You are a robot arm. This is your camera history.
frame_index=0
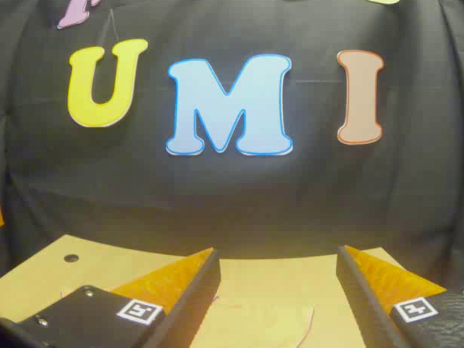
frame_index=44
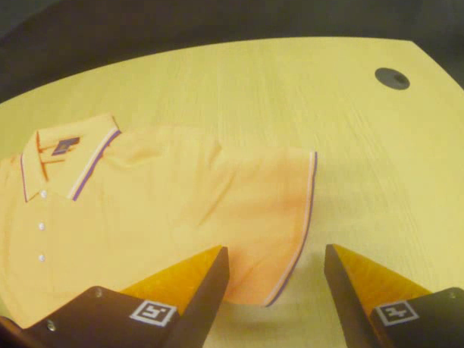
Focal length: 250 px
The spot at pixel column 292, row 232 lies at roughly 19.2 cm from the camera.
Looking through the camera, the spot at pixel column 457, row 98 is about 24.1 cm away.
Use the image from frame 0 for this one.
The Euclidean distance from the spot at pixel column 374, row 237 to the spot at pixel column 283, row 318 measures 47.9 cm.
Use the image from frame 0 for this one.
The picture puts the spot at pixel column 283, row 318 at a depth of 45.1 cm.
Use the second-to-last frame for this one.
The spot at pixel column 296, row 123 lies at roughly 70.4 cm from the camera.
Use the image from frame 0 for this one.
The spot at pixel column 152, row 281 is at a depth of 10.8 cm.
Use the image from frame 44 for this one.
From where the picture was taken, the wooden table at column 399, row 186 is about 19.6 cm away.
